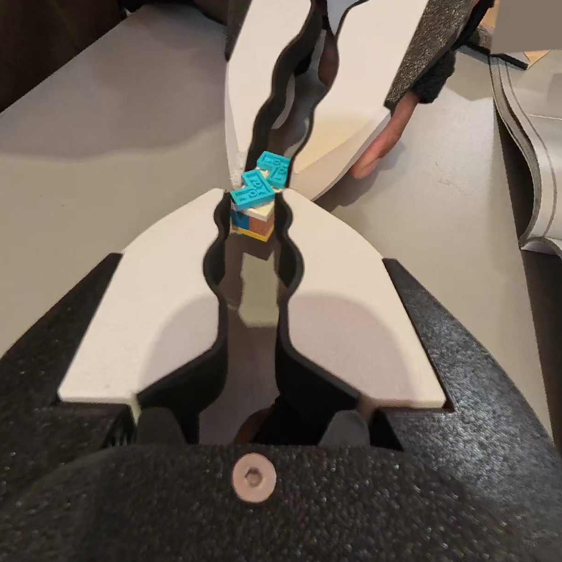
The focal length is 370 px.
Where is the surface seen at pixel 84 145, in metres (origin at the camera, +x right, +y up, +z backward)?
(-0.124, 0.086, -0.213)

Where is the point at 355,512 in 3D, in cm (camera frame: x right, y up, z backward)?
(0.9, -2.8, -5.4)

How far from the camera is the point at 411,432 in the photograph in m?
0.067

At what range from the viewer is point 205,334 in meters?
0.076

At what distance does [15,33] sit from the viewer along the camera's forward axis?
0.201m

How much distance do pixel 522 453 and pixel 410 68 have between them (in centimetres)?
11.8

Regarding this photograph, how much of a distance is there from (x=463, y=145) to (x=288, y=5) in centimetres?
14.6

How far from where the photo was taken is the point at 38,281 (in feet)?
0.583

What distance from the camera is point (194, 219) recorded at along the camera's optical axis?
105 mm

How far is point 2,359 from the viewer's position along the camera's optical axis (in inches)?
2.69

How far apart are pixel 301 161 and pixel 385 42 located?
52mm

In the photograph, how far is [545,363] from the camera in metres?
0.178

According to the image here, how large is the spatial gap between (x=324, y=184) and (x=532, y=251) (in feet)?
0.404

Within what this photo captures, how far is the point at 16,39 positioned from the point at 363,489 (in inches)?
11.68

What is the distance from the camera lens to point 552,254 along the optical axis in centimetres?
19.9

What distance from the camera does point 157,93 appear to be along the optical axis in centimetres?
23.4

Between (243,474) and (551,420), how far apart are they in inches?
6.32

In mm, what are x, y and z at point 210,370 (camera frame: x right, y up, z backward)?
(-14, -16, -74)
